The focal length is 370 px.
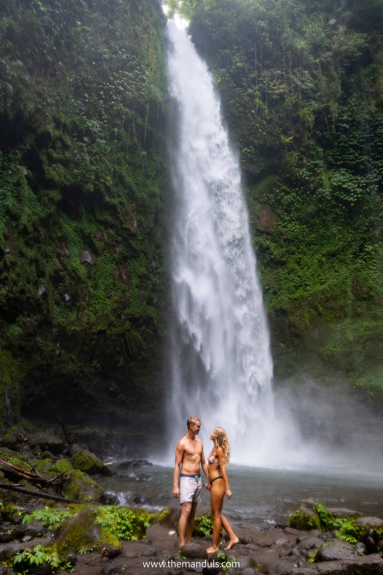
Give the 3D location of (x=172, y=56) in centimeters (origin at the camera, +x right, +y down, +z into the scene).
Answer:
(-90, -1123, 1802)

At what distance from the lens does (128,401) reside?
42.8 feet

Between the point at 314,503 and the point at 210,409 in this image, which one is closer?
the point at 314,503

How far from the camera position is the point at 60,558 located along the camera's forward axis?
10.5ft

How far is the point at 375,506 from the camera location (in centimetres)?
583

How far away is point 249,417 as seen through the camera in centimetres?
1320

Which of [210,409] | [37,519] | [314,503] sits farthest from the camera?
[210,409]

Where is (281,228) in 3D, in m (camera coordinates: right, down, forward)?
(3.96, -2.61, 16.39)

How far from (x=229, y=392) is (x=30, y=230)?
866 cm

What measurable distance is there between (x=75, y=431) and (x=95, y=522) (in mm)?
8563

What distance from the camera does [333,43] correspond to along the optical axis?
58.8 feet

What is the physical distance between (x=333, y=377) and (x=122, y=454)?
26.2 ft

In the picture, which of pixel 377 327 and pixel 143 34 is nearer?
pixel 377 327

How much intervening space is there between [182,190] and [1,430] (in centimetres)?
1091

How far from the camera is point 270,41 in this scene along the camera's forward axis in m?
18.6

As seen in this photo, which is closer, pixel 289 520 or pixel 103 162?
pixel 289 520

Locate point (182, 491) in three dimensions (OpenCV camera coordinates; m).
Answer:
(-0.09, 2.03, 3.70)

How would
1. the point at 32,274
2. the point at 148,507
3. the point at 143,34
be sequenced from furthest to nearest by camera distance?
the point at 143,34
the point at 32,274
the point at 148,507

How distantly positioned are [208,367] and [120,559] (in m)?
10.3

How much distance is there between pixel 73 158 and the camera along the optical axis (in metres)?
12.9

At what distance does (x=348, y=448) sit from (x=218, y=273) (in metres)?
7.71

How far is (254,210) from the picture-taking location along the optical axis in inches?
659

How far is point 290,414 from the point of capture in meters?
13.6
